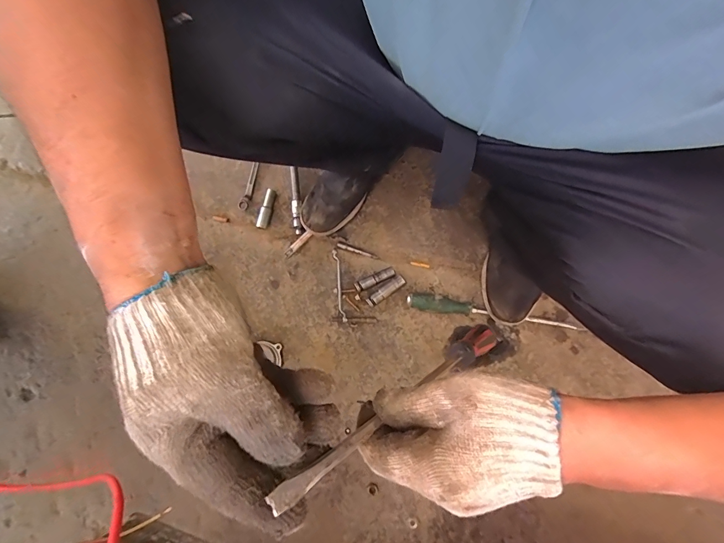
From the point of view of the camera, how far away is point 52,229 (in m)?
0.722

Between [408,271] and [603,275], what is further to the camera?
[408,271]

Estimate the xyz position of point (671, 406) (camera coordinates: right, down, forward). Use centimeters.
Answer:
(17.0, 7.4, 19.4)

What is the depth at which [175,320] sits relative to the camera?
17.7cm

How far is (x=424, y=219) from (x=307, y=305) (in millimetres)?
271

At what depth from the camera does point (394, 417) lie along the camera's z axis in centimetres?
25.1

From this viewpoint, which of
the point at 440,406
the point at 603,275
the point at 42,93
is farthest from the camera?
the point at 603,275

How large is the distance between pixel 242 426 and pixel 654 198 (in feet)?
1.011

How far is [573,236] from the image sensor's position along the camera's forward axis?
11.58 inches

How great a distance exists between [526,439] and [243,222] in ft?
2.039

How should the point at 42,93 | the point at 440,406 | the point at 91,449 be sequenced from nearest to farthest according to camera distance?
1. the point at 42,93
2. the point at 440,406
3. the point at 91,449

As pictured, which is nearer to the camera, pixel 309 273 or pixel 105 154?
pixel 105 154

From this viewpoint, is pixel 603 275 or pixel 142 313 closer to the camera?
pixel 142 313

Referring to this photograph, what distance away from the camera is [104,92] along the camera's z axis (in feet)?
0.590

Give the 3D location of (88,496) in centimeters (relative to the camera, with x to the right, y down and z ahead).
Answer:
(-45.6, 37.5, 58.9)

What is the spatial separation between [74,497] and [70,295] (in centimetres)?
35.3

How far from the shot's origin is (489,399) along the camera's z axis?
212 mm

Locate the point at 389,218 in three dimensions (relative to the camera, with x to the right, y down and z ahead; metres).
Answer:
(0.052, -0.099, 0.665)

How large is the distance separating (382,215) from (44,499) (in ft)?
2.445

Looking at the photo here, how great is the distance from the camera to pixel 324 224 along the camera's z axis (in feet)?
2.024

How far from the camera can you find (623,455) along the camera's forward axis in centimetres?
18.9

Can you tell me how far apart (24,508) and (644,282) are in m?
0.907

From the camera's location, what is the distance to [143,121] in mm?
197
